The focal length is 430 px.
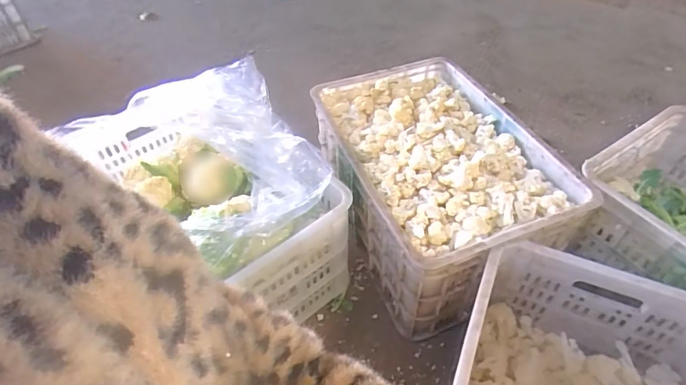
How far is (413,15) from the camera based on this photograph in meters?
1.493

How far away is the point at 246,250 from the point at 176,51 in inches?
43.59

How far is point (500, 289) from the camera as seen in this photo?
2.421ft

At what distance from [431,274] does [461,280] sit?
0.307 ft

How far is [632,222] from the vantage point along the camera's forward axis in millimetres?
714

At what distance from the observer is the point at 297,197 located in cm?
66.5

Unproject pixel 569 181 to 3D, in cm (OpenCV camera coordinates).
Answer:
(39.8, -1.9, 75.4)

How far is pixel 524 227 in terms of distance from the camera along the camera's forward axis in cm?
67.7

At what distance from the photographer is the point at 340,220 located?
2.417 feet

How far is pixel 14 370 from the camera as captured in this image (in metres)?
0.108

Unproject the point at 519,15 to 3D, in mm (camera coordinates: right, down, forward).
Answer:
(655, -657, 1594)

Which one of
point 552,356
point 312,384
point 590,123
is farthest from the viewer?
point 590,123

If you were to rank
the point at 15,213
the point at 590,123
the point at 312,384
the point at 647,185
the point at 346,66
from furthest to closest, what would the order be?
the point at 346,66
the point at 590,123
the point at 647,185
the point at 312,384
the point at 15,213

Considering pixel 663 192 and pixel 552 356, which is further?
pixel 663 192

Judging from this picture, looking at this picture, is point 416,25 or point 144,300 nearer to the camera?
point 144,300

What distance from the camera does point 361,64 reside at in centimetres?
156.2

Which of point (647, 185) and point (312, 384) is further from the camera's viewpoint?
point (647, 185)

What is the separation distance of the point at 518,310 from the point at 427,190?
0.263 metres

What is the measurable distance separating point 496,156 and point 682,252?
31.6cm

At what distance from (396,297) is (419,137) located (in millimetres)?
310

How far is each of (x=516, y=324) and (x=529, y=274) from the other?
0.125 metres

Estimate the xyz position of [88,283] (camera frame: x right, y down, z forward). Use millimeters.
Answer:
(-79, 28, 134)

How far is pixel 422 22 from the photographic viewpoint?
1492 mm
